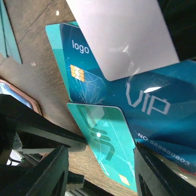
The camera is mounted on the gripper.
Operator question: how far should I jog the arm left/right and up/down to center on the blue card near (165, 106), in centimeters? Tell me briefly.
Just 2.6cm to the right and 4.1cm up.
Give me the range from the camera to the blue card near (165, 106). [centimeters] Tell me briefly.
Around 6.5cm.
